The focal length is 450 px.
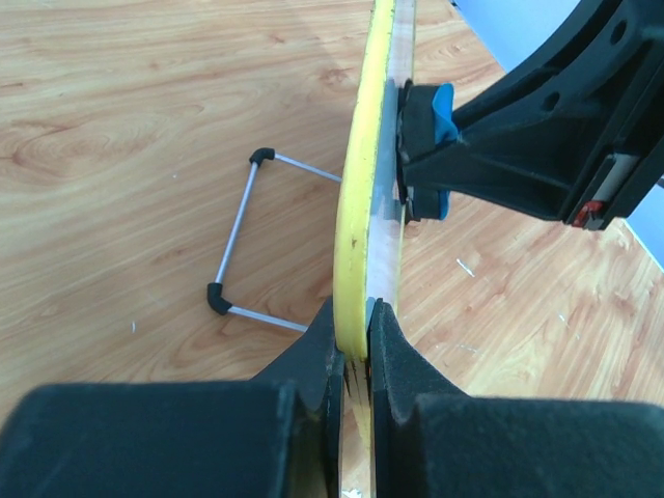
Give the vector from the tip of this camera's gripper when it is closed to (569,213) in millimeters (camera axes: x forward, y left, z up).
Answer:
(55, -103, 37)

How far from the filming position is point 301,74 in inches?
18.74

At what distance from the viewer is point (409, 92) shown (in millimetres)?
214

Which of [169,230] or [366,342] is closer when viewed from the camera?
[366,342]

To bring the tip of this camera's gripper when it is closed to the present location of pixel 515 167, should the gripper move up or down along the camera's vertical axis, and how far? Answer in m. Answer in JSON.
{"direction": "up", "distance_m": 0.058}

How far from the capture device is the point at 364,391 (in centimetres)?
10.9

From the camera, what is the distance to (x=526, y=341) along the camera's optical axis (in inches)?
18.22

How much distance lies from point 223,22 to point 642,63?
0.414 m

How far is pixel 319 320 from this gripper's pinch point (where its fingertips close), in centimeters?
3.4

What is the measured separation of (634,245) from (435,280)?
1.431ft

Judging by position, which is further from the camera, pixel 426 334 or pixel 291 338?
pixel 426 334

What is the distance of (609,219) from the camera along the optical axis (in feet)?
0.640

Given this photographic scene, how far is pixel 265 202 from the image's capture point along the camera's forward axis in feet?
1.262

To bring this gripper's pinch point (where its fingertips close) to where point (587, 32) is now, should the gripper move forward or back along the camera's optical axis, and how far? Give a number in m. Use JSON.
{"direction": "forward", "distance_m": 0.023}

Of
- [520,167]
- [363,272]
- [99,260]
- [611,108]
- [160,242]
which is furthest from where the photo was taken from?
[160,242]

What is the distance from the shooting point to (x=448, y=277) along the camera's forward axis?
1.488 ft

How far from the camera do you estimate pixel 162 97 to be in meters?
0.384

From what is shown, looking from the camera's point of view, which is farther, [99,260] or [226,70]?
[226,70]

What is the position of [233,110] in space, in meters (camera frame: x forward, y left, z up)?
(0.412, 0.088, 0.125)

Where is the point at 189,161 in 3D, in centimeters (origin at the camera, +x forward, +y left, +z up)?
(36.9, 11.4, 7.1)

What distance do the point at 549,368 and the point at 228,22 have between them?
0.491 metres

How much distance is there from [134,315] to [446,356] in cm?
26.4

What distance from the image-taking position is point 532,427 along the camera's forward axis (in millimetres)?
32

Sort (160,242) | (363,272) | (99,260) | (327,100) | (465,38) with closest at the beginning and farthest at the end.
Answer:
(363,272)
(99,260)
(160,242)
(327,100)
(465,38)

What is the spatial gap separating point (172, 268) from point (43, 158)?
0.114 metres

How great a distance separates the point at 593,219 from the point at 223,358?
244 millimetres

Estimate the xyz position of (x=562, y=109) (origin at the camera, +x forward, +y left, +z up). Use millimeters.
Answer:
(167, -89, 54)
